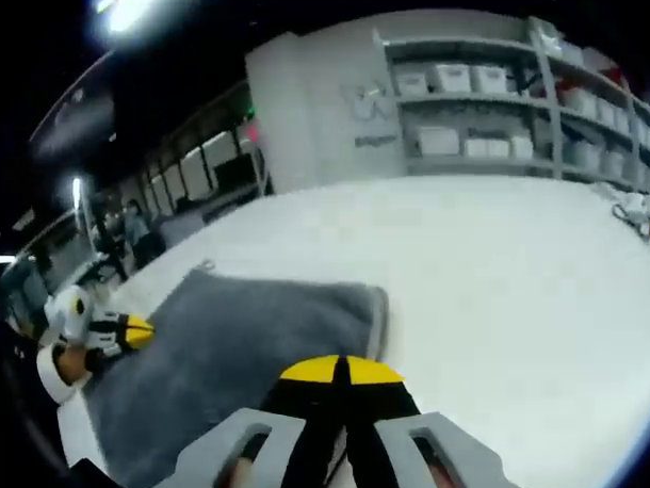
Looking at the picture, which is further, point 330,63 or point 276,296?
point 330,63

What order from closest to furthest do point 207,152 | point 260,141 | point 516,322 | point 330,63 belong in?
point 516,322 < point 330,63 < point 260,141 < point 207,152

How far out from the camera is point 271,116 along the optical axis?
2.66m

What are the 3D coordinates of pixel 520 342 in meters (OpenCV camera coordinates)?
(0.171, 0.085, 0.128)

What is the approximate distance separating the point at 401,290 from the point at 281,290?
0.15 m

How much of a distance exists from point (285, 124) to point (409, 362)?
10.160ft

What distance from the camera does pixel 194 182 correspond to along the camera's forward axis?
418.2cm

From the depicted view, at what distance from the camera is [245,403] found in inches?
5.72

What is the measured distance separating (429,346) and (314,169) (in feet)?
9.82

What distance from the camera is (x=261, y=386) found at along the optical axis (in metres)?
0.16

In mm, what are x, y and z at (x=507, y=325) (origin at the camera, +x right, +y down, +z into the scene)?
(171, 75, 150)

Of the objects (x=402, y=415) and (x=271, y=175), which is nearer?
(x=402, y=415)

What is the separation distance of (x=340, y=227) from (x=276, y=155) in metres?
2.80

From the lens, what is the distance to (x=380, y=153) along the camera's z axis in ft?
8.85

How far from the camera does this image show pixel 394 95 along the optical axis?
5.730 feet

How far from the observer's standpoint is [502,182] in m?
0.56

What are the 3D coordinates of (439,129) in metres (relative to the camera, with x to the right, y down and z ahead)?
(1.184, -1.225, 1.937)

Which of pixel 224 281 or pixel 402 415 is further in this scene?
pixel 224 281

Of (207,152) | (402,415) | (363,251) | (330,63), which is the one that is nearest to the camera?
(402,415)

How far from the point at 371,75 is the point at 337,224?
2743 mm

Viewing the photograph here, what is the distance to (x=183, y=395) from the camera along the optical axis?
153 mm

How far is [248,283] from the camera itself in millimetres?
331

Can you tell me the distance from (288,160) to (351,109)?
3.568ft
